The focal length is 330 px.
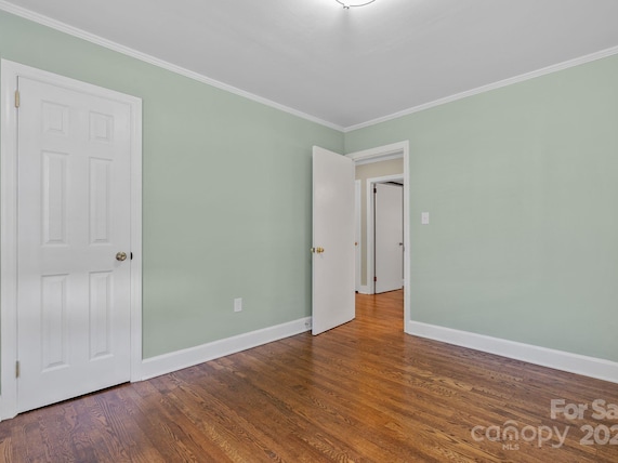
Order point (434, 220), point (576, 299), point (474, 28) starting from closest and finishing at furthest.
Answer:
point (474, 28) < point (576, 299) < point (434, 220)

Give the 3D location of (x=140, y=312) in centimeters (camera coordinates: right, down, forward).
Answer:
(-129, 62, 253)

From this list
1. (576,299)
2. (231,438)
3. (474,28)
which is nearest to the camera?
(231,438)

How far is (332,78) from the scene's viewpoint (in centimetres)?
293

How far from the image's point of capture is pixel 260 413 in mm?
2070

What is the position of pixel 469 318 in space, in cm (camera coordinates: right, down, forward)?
(158, 86, 320)

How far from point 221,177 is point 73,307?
151 centimetres

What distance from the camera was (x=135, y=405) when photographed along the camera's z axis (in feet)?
7.19

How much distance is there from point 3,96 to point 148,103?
2.79 ft

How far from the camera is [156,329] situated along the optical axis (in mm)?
2635

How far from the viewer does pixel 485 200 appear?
10.2 feet

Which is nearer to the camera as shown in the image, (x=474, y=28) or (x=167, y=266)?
(x=474, y=28)

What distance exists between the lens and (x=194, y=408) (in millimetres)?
2144

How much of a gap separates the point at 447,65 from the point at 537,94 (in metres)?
0.86

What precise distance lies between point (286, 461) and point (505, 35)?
300 centimetres

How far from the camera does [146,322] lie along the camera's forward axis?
258cm

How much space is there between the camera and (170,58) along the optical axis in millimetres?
2641

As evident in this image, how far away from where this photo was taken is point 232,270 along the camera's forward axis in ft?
10.3

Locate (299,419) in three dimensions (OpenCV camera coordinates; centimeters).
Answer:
(-6, 115, 200)

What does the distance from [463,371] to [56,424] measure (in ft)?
9.27

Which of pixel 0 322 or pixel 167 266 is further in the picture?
pixel 167 266

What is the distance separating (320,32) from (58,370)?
288 centimetres

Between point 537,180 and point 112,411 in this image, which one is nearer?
point 112,411
